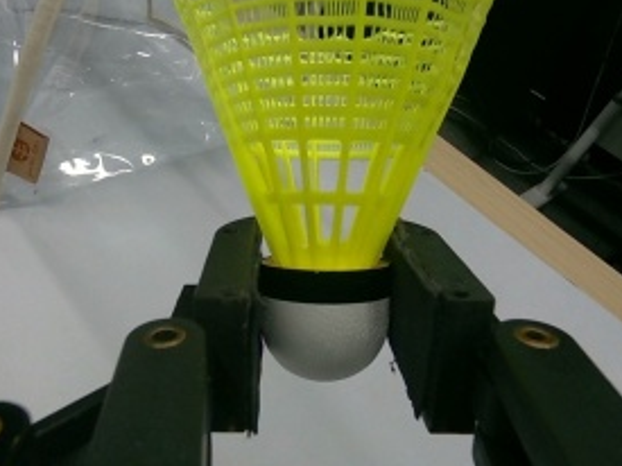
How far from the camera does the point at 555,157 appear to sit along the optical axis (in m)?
1.810

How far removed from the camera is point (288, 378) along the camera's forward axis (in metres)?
0.261

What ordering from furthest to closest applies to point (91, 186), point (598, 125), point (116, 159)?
point (598, 125) > point (116, 159) > point (91, 186)

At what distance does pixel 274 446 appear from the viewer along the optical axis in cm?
23.5

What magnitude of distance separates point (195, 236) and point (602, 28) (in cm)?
158.5

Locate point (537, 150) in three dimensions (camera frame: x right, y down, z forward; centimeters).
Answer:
(81.1, -29.8, 181.4)

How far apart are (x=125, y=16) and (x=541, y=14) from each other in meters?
1.497

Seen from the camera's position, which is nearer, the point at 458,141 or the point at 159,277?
the point at 159,277

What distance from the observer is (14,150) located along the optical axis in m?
0.264

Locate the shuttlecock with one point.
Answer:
[335, 105]

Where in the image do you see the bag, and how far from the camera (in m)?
[64, 96], 0.364 m

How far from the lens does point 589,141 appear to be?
1.477 meters

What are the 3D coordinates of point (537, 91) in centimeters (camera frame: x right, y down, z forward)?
(77.0, -48.4, 171.9)

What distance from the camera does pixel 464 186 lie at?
0.477 m

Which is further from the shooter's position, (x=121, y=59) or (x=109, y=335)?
(x=121, y=59)

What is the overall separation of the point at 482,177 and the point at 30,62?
1.318 feet

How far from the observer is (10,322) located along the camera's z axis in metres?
0.236

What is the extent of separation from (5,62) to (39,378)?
10.38 inches

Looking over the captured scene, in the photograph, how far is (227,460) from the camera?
0.224 meters
